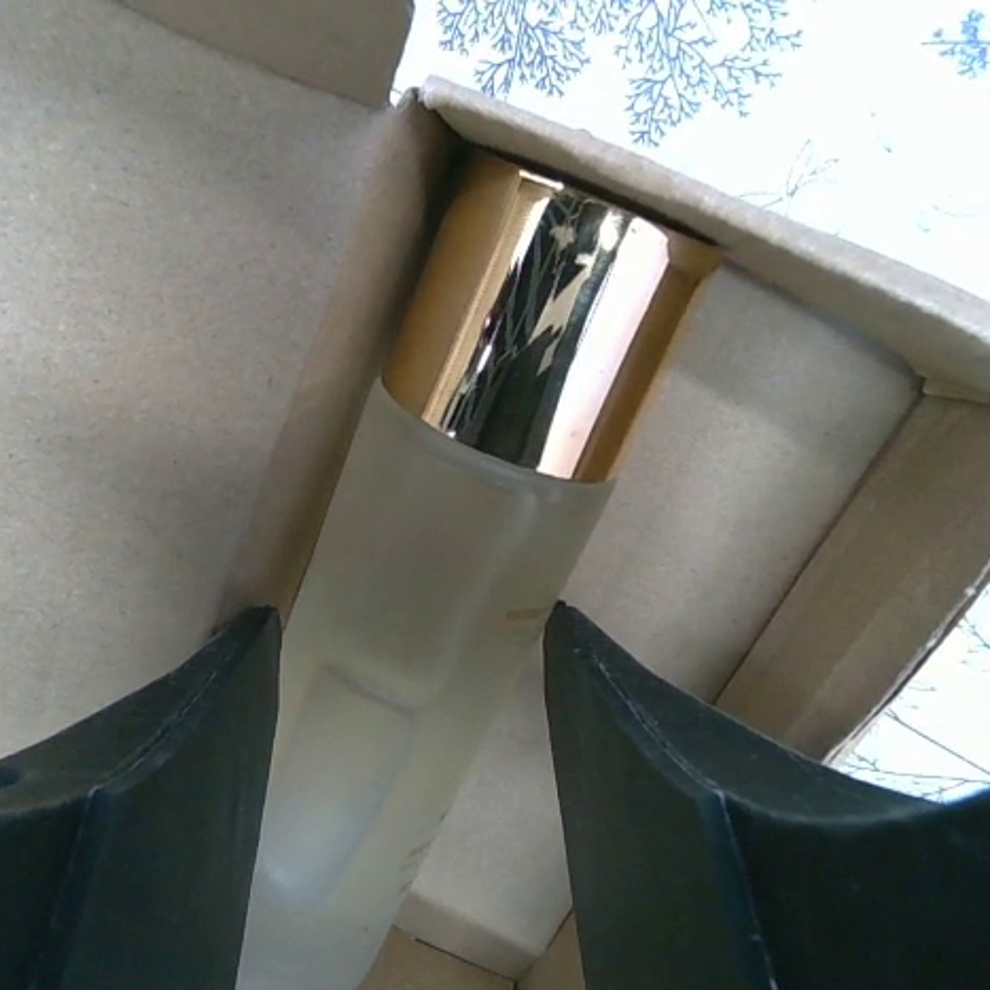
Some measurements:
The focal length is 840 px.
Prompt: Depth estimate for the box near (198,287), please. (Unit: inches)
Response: 4.1 inches

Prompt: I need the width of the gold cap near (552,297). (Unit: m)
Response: 0.037 meters

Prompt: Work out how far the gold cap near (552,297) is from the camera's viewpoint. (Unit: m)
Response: 0.112 meters

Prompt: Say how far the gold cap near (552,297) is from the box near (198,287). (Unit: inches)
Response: 1.8 inches

